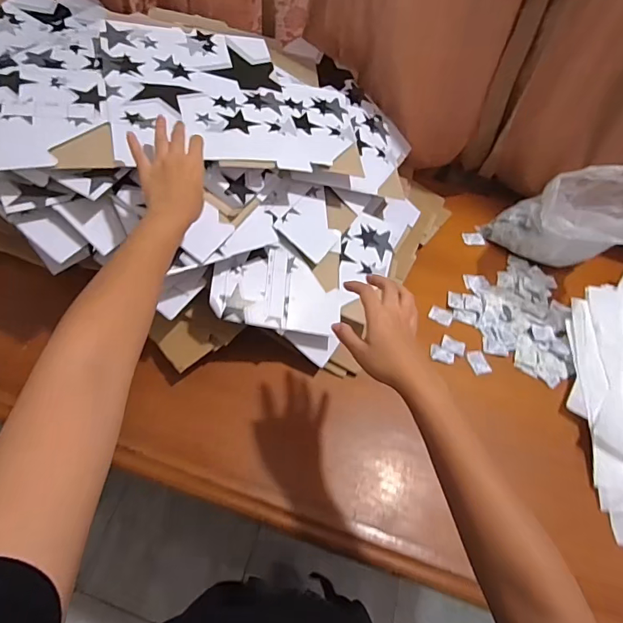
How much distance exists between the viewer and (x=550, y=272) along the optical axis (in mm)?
881

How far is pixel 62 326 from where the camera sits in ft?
1.029

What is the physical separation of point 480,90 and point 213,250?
585 millimetres

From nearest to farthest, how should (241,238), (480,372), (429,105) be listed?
(241,238)
(480,372)
(429,105)

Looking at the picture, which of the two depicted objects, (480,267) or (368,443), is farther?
(480,267)

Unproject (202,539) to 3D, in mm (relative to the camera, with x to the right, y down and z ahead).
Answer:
(-320, 654, 1268)

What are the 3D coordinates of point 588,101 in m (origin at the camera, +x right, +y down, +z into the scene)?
(0.469, -0.360, 0.773)

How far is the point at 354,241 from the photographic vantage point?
750 mm

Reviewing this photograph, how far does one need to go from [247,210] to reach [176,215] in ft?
0.641

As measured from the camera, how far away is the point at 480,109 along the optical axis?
32.87 inches

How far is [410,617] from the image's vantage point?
1.181 metres

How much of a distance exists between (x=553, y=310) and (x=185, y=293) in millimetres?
664

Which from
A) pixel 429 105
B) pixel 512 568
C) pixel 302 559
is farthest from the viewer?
pixel 302 559

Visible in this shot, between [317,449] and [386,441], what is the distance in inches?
4.22

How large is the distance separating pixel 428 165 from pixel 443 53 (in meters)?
0.242

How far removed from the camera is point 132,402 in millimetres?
645

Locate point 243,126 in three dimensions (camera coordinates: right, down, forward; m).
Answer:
(-0.104, -0.279, 0.641)

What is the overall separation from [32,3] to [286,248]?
74.0 cm

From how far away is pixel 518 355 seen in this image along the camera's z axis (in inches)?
30.51

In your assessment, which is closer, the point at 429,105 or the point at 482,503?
the point at 482,503

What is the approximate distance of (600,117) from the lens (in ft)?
2.567

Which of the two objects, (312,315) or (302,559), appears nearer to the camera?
(312,315)

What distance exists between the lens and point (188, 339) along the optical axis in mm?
668
